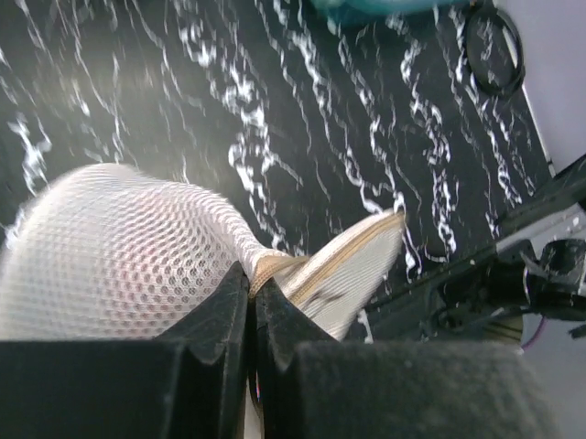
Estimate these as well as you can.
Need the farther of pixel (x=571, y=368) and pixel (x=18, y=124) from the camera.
Pixel (x=571, y=368) sits farther back.
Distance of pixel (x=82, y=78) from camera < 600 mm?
yes
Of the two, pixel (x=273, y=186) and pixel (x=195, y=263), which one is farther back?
Probably pixel (x=273, y=186).
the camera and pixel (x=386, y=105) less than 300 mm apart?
no
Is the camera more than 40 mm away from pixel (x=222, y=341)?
yes
